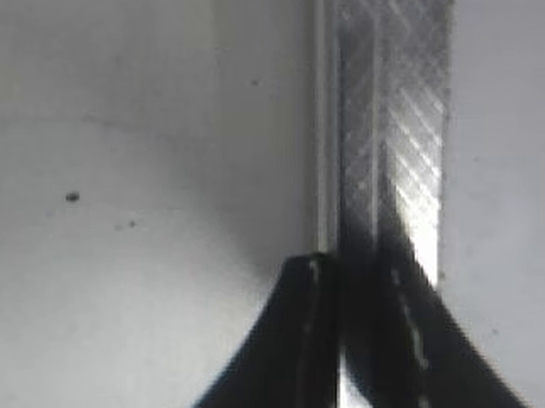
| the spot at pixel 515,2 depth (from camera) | 10.8cm |
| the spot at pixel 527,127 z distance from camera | 11.7cm |
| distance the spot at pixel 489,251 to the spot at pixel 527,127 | 2.0cm |
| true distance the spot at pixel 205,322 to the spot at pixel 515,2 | 6.4cm |
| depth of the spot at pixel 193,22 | 10.5cm |
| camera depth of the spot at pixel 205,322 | 12.7cm |
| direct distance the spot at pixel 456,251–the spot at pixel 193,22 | 5.2cm |
